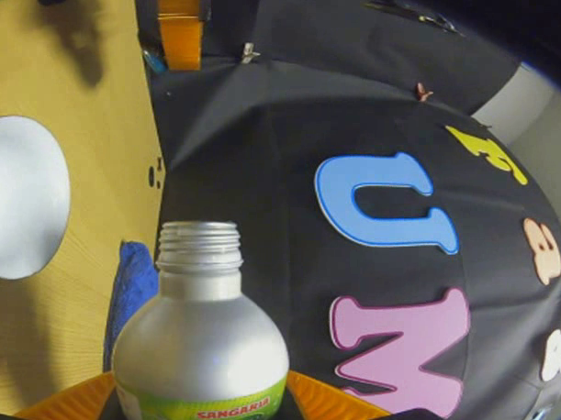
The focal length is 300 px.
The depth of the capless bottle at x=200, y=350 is 7 centimeters.
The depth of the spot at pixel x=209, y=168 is 62 centimeters.
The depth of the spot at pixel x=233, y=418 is 7 centimeters.
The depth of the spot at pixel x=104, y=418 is 6 centimeters.
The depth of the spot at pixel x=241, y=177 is 61 centimeters.
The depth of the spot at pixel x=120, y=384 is 7 centimeters.
